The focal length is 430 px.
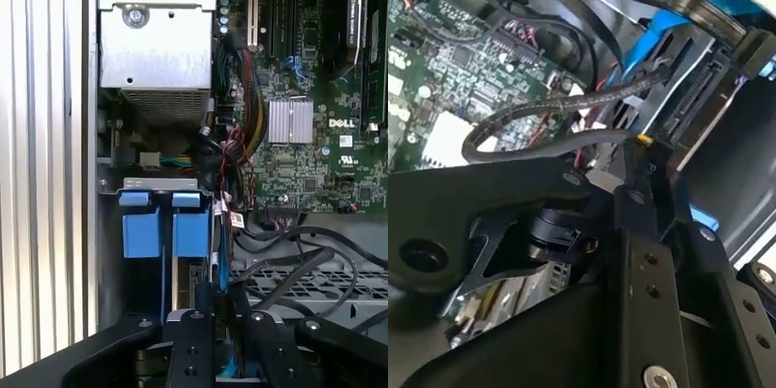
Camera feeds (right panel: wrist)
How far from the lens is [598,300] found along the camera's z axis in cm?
8.8

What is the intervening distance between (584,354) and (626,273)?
0.019 metres

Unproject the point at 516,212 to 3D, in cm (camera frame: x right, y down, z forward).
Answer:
(-1.5, 0.4, 10.0)

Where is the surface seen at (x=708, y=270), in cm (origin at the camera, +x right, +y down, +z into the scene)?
(3.1, 1.9, 10.4)

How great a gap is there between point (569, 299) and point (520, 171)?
3.6cm

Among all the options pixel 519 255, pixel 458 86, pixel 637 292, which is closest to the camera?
pixel 637 292

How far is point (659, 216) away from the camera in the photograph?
0.131 m

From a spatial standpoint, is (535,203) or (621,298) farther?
(535,203)

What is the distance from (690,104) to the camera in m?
0.174

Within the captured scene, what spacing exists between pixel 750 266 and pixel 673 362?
54 mm

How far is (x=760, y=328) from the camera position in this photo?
8.5cm

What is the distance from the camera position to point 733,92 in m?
0.171

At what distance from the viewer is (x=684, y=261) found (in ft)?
0.373

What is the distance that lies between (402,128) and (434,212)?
0.934ft

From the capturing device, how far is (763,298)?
0.107 meters

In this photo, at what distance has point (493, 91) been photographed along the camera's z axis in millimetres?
318

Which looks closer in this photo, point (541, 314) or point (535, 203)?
point (541, 314)

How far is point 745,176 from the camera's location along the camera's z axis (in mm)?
225

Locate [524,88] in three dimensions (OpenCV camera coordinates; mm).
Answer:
(-41, -75, 314)

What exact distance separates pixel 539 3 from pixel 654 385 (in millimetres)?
274

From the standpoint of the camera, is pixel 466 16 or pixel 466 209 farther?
pixel 466 16

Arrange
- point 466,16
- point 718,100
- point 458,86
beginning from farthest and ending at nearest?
point 458,86, point 466,16, point 718,100

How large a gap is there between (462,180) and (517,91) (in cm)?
23.3
